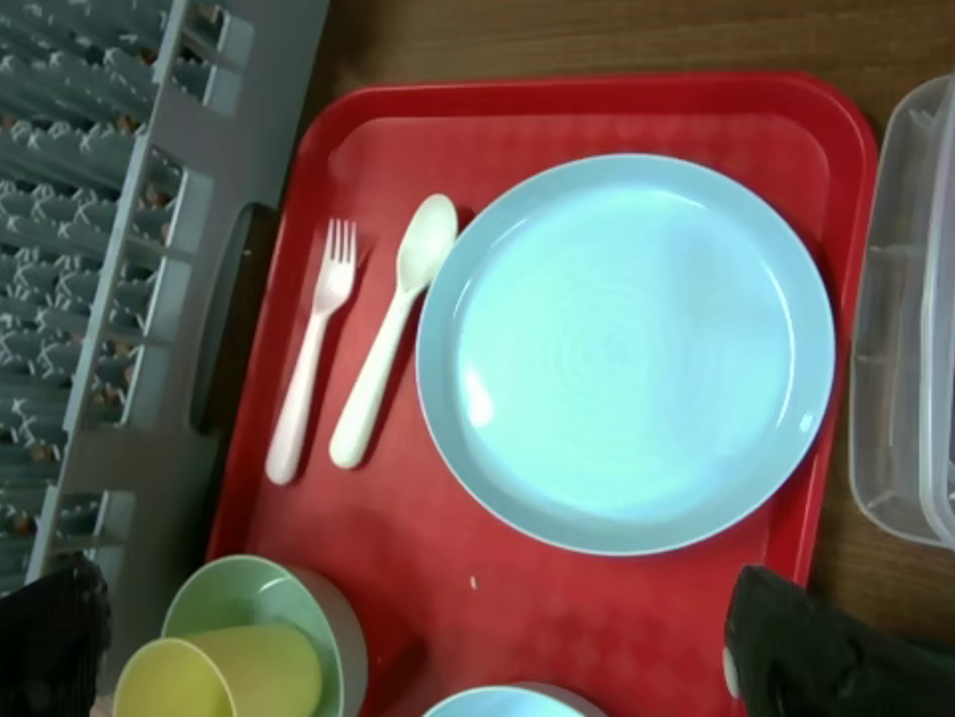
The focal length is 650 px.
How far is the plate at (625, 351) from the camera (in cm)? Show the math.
Real span ≈ 18.3 cm
Opposite edges: (418, 355), (832, 355)
Apparent span = 832 − 418 = 414 px
Distance = focal length × real span / apparent span = 650 × 18.3 / 414 = 28.7 cm
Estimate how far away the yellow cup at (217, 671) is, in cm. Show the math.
Real span ≈ 9.5 cm
Opposite edges: (124, 671), (319, 671)
Apparent span = 319 − 124 = 195 px
Distance = focal length × real span / apparent span = 650 × 9.5 / 195 = 31.7 cm
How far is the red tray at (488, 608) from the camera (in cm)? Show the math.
Real span ≈ 29.9 cm
Opposite edges: (257, 333), (832, 441)
Apparent span = √((832 − 257)² + (441 − 333)²) = 585 px
Distance = focal length × real span / apparent span = 650 × 29.9 / 585 = 33.2 cm
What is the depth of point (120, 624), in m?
0.371
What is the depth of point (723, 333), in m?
0.285
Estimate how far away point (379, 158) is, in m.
0.387
